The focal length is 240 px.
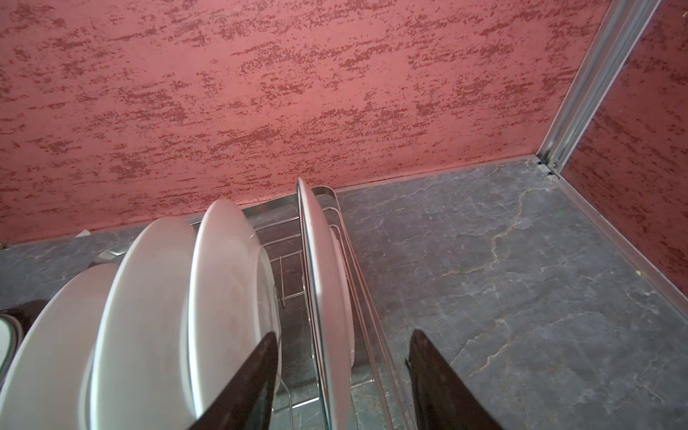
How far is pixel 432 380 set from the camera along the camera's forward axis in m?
0.07

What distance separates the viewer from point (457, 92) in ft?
1.24

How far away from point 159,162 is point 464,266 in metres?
0.52

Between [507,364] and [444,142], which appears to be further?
[444,142]

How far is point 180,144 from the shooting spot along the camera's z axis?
403mm

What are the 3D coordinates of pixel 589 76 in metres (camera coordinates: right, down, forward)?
(0.372, -0.185, 0.359)

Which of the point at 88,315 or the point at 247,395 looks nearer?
the point at 247,395

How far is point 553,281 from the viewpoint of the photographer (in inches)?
11.77

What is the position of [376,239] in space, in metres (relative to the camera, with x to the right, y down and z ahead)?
(0.058, 0.045, 0.379)

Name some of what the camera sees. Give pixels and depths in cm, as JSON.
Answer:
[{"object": "end plate", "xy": [327, 297], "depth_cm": 12.4}]

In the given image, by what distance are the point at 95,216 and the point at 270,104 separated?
0.46 m

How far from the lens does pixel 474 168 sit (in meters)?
0.44

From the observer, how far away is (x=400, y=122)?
404 mm

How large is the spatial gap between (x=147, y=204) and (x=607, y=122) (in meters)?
0.82

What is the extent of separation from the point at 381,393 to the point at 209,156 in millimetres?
417

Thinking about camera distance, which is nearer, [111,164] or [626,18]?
[626,18]

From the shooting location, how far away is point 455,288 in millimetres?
312

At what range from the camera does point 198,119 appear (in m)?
0.37
